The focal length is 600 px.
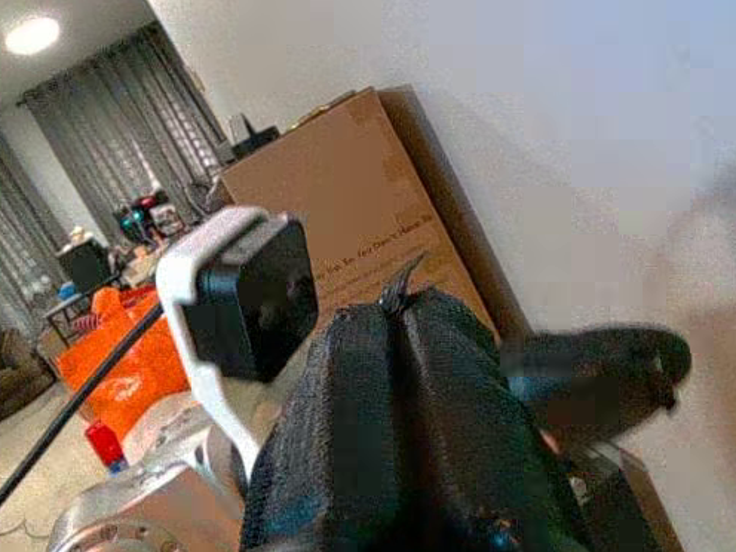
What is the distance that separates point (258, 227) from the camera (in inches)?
7.33

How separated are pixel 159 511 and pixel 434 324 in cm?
17.8

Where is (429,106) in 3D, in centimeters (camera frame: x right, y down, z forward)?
(6.3, -17.4, 60.8)

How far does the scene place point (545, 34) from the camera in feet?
1.201

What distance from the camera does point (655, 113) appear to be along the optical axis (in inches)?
12.39

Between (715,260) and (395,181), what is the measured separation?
13.65 inches

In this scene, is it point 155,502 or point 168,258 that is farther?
point 155,502

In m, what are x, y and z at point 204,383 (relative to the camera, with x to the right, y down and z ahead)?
(-0.049, 0.032, 0.178)

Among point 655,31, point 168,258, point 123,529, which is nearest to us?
point 168,258

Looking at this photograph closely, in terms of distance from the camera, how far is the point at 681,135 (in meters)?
0.306

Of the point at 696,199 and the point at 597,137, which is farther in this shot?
the point at 597,137

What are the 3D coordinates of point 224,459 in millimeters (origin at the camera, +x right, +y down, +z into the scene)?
(-52, 67, 217)

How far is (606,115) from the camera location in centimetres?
35.2

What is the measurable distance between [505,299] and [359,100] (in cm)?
27.0

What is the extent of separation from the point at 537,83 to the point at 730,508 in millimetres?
336

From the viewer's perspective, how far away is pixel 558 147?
420 millimetres

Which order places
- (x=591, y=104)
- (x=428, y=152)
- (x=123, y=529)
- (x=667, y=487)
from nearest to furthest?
(x=123, y=529) < (x=591, y=104) < (x=667, y=487) < (x=428, y=152)

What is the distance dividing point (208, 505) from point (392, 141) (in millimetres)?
464

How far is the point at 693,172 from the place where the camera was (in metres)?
0.311

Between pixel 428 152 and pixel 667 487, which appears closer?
pixel 667 487

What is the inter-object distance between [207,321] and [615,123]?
281 mm

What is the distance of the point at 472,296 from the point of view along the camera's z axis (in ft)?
2.106

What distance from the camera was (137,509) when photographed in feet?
0.706
